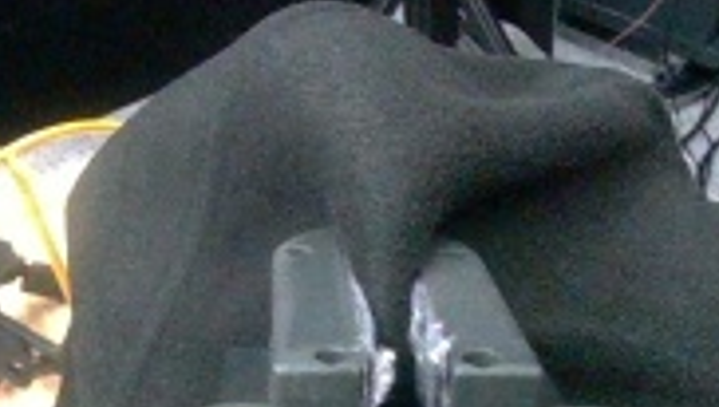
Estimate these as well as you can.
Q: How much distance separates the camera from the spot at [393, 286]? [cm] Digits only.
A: 10
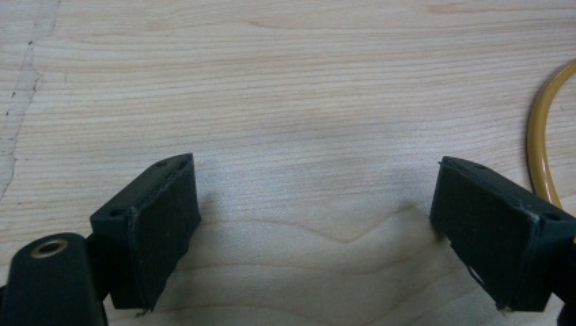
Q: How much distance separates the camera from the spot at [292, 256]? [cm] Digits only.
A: 13
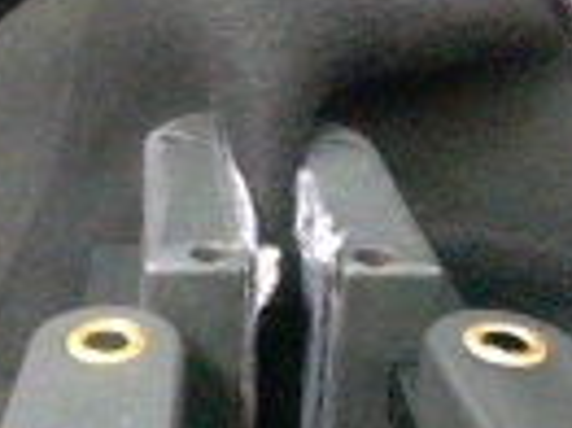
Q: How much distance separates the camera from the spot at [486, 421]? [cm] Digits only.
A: 7
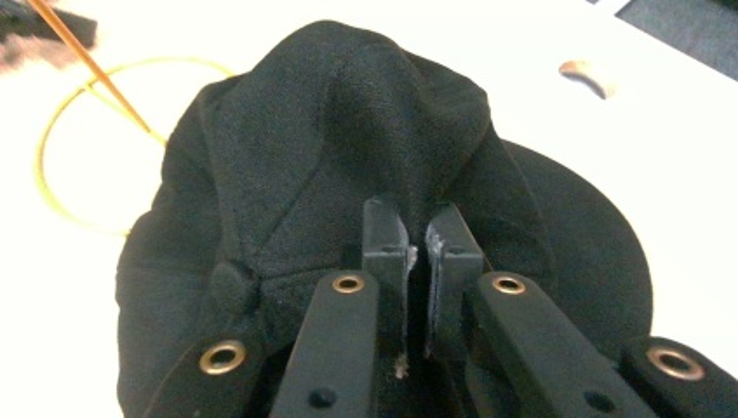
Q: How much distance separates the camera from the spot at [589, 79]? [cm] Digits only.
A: 33
